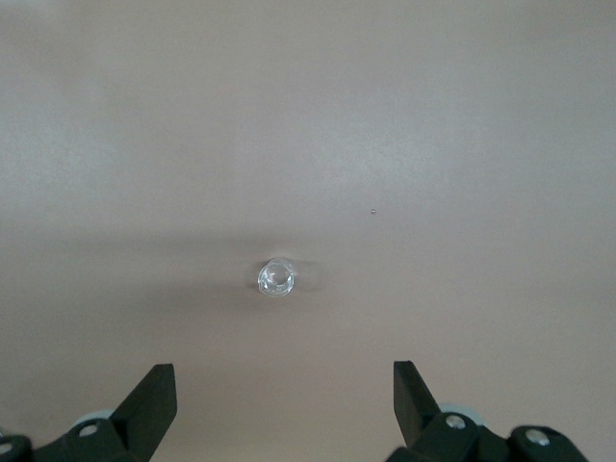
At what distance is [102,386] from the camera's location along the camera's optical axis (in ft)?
2.01

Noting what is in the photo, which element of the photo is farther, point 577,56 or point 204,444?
point 204,444

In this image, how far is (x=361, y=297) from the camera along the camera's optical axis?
59.9cm

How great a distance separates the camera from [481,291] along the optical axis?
59.9 centimetres

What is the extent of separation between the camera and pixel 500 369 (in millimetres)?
614

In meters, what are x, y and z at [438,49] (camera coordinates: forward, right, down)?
(0.556, 0.193, -0.275)

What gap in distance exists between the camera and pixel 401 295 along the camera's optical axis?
599mm

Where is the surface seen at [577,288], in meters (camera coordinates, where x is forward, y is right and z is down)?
(0.599, 0.434, 0.091)

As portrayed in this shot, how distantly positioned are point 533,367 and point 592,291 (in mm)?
156

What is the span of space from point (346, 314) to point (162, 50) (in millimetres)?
496

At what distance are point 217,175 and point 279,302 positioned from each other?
0.732ft

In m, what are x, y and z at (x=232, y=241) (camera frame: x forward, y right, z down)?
(0.587, -0.123, 0.014)

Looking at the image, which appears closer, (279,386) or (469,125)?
(469,125)

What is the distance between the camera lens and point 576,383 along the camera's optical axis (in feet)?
2.02

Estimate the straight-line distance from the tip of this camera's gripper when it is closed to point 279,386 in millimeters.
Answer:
493

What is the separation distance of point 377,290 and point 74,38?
0.60 metres

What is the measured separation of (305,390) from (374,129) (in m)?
0.43

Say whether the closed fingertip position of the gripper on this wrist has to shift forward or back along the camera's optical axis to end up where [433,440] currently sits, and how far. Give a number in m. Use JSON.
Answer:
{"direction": "back", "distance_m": 0.064}

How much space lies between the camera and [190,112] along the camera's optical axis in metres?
0.56

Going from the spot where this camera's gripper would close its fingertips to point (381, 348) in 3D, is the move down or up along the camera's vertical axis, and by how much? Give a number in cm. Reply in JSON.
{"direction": "down", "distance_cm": 13.1}

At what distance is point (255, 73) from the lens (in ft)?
1.83

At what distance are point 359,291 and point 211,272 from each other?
9.38 inches

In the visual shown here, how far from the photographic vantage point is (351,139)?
0.57m

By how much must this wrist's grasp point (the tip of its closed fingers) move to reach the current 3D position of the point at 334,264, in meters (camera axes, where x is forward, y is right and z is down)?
(0.429, 0.049, -0.009)

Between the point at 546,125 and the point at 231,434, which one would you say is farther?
the point at 231,434
